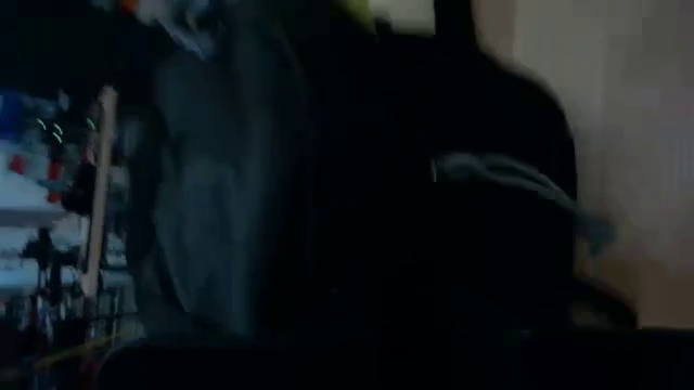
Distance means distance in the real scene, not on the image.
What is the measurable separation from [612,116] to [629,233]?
0.06 metres

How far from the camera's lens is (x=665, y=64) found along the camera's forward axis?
0.15 m

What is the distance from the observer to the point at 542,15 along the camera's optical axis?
0.631ft

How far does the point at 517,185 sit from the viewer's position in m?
0.16

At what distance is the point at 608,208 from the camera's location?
0.528 feet

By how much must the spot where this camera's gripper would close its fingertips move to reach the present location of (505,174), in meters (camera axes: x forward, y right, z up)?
(0.053, 0.062, 0.030)

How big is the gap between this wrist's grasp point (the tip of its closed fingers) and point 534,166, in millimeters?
103

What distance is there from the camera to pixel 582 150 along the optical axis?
17.1cm

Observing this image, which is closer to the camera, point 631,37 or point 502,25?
point 631,37

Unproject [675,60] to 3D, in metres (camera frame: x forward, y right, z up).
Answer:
(0.150, 0.140, 0.060)

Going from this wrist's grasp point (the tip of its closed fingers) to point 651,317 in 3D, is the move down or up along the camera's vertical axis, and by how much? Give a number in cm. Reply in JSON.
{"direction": "down", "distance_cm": 3.1}

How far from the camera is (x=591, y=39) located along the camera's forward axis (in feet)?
0.57

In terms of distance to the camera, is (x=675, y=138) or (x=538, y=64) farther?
(x=538, y=64)

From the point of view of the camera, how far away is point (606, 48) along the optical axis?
0.552 ft

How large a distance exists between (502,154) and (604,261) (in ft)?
0.22

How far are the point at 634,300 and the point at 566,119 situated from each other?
9.0 cm

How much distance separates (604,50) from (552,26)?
32 mm

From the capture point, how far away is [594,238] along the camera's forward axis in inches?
6.44

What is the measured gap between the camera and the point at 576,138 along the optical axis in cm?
17.4

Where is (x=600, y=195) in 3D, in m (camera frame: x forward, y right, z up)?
(0.164, 0.118, 0.001)

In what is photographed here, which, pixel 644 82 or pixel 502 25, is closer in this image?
pixel 644 82

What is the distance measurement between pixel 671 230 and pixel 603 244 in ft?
0.08

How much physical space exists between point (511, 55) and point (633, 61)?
0.197ft

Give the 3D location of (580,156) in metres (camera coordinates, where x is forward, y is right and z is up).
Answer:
(0.172, 0.114, 0.021)
